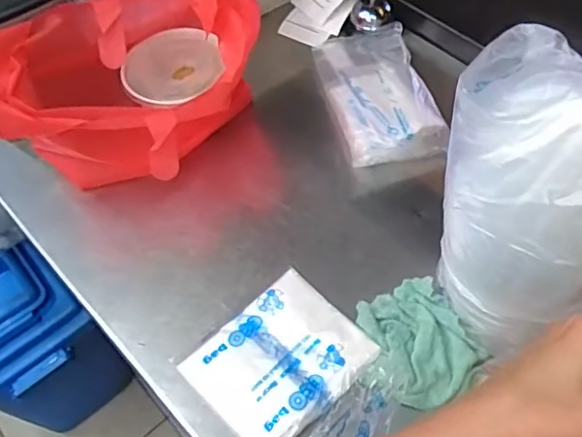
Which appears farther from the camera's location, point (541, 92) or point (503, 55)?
point (503, 55)

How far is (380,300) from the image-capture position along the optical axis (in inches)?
24.42

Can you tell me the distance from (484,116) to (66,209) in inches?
19.66

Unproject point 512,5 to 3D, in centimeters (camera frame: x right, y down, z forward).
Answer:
(34.8, -33.4, 86.3)

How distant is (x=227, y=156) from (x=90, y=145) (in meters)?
0.17

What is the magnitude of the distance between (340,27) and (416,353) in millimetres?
513

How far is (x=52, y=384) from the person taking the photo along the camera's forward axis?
3.714 ft

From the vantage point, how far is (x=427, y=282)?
2.042 ft

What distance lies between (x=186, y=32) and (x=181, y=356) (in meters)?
0.43

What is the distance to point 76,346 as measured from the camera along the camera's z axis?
44.67 inches

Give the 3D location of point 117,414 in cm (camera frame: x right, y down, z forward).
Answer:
(-41.9, 47.8, 147.0)

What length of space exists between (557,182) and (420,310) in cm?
24.9

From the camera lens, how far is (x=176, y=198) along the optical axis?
0.73 metres

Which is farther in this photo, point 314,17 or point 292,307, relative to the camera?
point 314,17

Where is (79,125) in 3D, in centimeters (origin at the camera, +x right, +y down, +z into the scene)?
(-22.5, -10.0, 63.9)

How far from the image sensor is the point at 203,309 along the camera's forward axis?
2.093 feet

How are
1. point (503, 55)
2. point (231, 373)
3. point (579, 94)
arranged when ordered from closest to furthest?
point (579, 94) < point (503, 55) < point (231, 373)

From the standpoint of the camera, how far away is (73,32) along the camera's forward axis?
0.69 metres

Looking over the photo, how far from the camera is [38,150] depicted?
709mm

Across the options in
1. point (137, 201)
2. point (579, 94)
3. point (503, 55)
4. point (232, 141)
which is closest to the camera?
point (579, 94)

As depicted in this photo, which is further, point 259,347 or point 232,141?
point 232,141

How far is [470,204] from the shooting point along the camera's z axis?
461 mm

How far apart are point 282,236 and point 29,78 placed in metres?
0.34
